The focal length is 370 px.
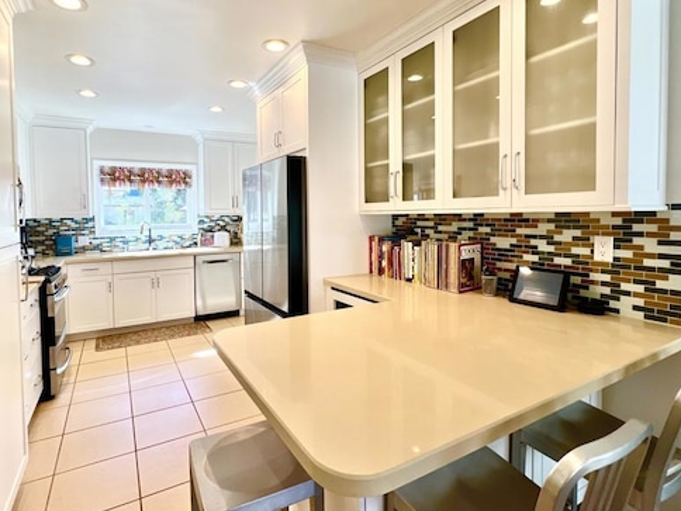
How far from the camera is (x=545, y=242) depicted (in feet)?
6.38

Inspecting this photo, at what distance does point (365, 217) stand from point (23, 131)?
354 cm

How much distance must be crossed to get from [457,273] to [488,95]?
926 millimetres

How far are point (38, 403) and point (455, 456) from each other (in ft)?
9.56

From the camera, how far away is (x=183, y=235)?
4.76 meters

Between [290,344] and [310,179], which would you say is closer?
[290,344]

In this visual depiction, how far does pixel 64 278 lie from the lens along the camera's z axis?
113 inches

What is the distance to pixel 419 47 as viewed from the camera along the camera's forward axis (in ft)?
6.66

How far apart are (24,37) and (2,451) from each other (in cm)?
219

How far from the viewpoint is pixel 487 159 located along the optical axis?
1795 mm

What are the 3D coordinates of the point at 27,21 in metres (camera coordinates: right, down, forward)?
(-1.70, -1.27, 1.74)

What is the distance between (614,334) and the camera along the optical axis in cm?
146

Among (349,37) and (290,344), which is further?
(349,37)

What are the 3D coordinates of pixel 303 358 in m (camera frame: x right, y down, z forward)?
(-0.12, 0.31, 1.16)

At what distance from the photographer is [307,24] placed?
1982 mm

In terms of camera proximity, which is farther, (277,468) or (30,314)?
(30,314)

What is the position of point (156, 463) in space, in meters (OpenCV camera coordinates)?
(-0.98, 1.09, 1.95)

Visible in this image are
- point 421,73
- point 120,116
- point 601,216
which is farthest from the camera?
point 120,116

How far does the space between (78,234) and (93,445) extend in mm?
2934

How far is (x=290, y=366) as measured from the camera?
1.09m

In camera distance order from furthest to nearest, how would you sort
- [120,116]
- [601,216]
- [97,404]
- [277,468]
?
[120,116], [97,404], [601,216], [277,468]

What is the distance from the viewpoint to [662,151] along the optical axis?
1.46m

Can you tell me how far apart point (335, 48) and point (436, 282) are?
161cm
